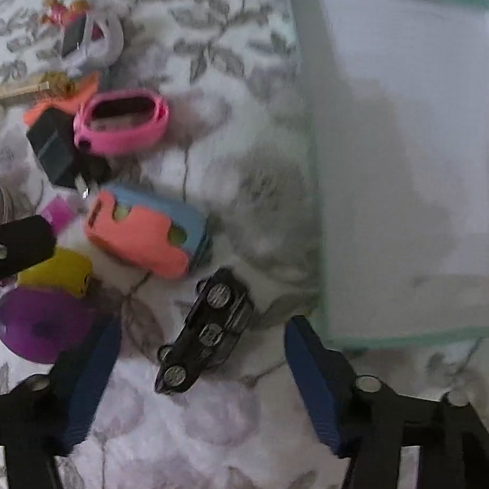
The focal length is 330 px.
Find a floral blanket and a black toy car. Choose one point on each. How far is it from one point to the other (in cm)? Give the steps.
Floral blanket: at (221, 465), depth ≈ 15.3 cm
Black toy car: at (221, 312), depth ≈ 14.8 cm
Offset across the image ≈ 9.7 cm
Depth offset = 15.3 - 14.8 = 0.5 cm
Total distance = √(offset across the image² + depth offset²) = √(9.7² + 0.5²) = 9.7 cm
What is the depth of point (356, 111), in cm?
18.4
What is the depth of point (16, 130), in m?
0.244
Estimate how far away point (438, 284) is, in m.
0.150
